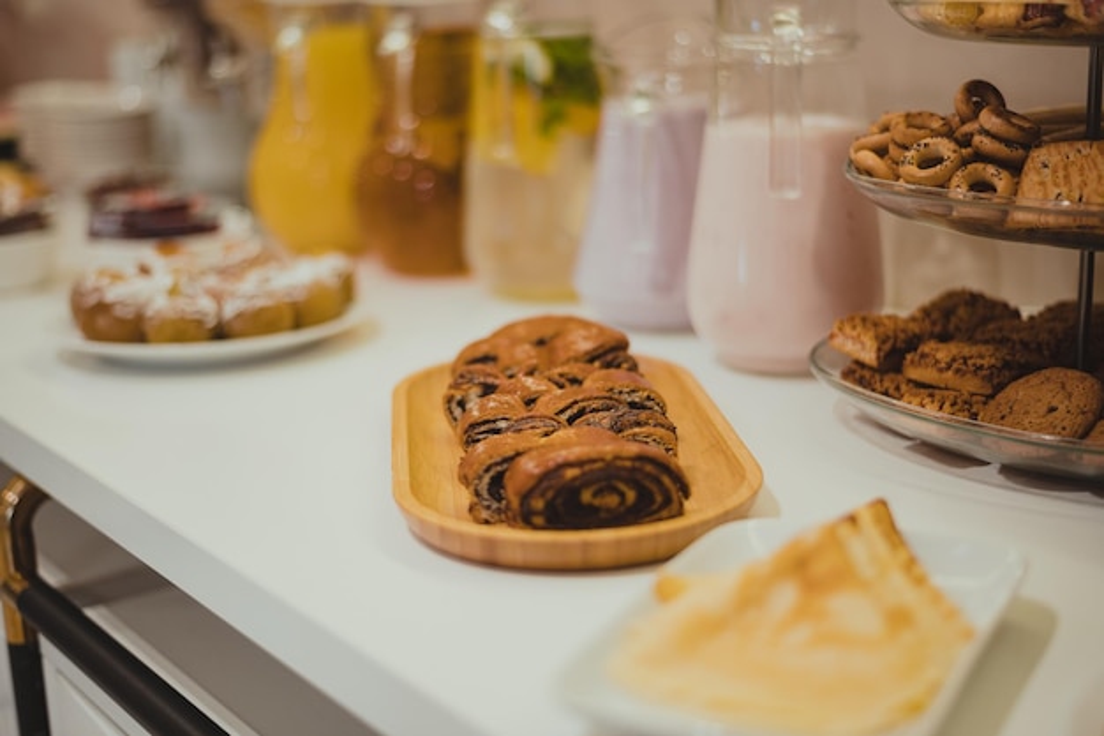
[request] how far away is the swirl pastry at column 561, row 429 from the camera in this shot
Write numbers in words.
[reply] One hundred eleven centimetres
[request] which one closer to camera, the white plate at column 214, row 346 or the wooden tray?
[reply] The wooden tray
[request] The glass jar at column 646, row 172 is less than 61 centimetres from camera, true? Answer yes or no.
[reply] No
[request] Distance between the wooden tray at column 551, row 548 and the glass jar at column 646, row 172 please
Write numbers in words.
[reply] Fifty centimetres
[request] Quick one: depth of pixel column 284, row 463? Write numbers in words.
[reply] One hundred twenty-four centimetres
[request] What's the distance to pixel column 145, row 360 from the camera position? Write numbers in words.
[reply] One hundred fifty centimetres
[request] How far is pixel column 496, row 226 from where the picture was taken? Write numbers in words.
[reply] One hundred sixty-five centimetres
